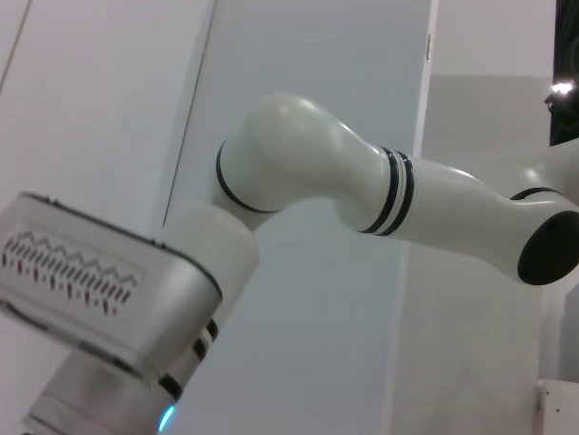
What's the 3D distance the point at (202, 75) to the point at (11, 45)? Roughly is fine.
44 centimetres
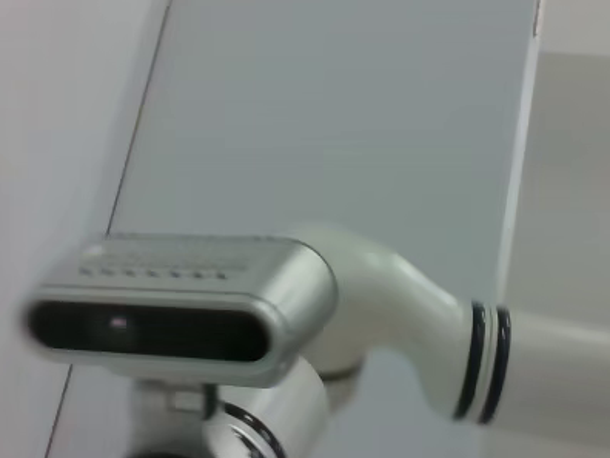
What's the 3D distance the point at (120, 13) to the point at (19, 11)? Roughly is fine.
18 centimetres
